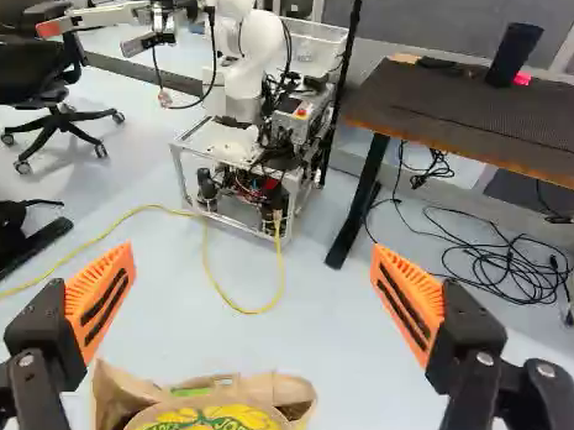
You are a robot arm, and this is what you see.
Prompt: Determine the physical width of the black cylinder at x=520, y=37. Measure in millimeters.
Response: ~79 mm.

Prompt: How far off is the black cylinder at x=520, y=37 from whoever took this picture, in millimeters?
Response: ~800 mm.

Prompt: Could you work out the distance between the black cylinder at x=520, y=37 and the bag at x=221, y=425, in millimeters?
Response: ~1234 mm.

